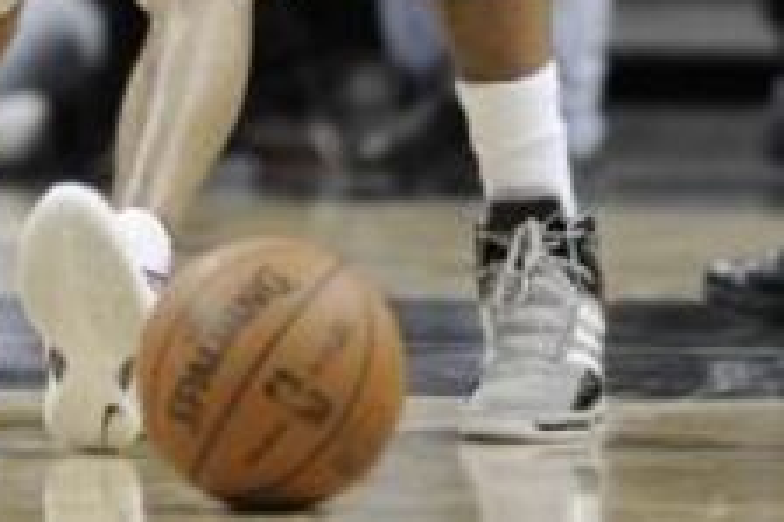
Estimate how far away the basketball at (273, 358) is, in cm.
1013.3
